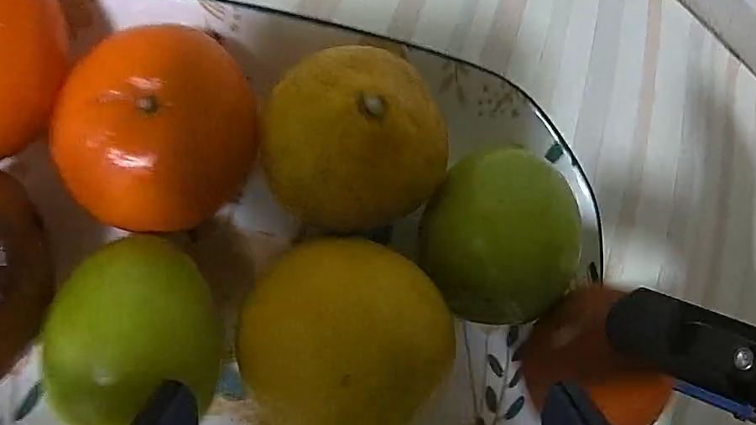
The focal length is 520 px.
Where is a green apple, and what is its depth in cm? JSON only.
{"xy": [500, 244], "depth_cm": 14.5}
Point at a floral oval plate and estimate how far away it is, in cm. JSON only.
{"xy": [477, 422], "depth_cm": 18.4}
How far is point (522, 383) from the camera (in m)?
0.19
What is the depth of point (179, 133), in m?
0.12
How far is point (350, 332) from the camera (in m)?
0.12
